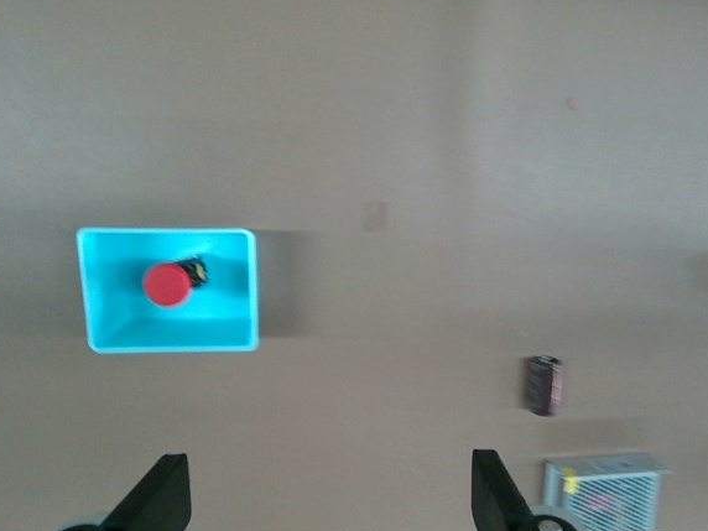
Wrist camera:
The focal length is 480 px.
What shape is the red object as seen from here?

The red object looks round.

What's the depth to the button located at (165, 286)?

0.408 meters

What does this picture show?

It shows a view past two black gripper fingers of a plain surface with a blue bin holding a couple of items, a small dark cylinder and a pale patterned box.

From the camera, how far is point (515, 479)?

0.557 meters

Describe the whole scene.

A bright blue open bin sits on a plain greyish-beige surface, holding a round red object and a small dark item. To the right are a small dark cylindrical object and, at the bottom edge, a pale blue patterned box. Two black gripper fingers reach in from the bottom of the view.

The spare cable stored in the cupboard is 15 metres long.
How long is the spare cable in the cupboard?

The spare cable is 15 metres long.

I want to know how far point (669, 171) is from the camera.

0.503 meters

